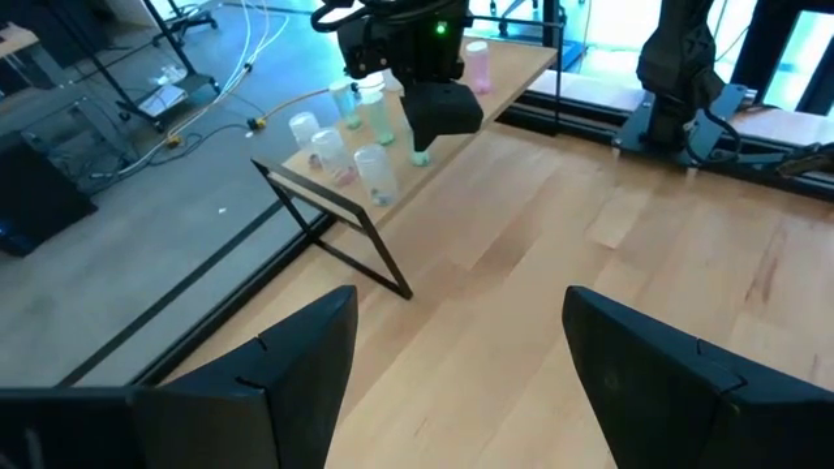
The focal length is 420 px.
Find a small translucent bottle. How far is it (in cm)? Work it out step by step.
Location: (340, 86)
Opposite edges: (339, 80), (350, 128)
Size in the image = √((350 − 339)² + (128 − 80)²) = 49 px
Physical size ≈ 6.5 cm
Depth = focal length × physical size / size in the image = 420 × 6.5 / 49 = 55.7 cm
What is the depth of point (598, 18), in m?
2.493
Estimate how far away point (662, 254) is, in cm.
51.3
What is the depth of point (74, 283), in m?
2.138
